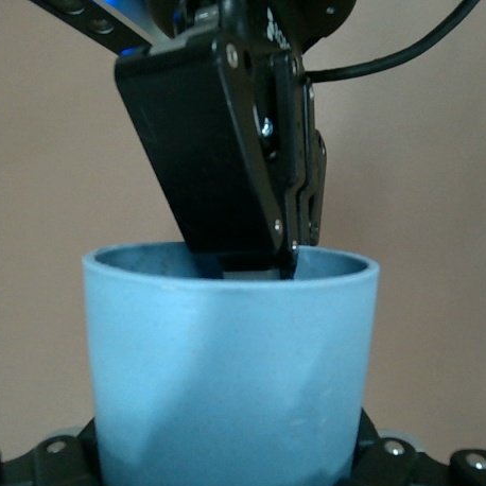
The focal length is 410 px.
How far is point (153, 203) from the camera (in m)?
0.484
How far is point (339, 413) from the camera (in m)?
0.101
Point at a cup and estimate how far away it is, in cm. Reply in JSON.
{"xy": [229, 381], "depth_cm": 8.7}
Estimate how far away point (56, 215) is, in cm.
47.8
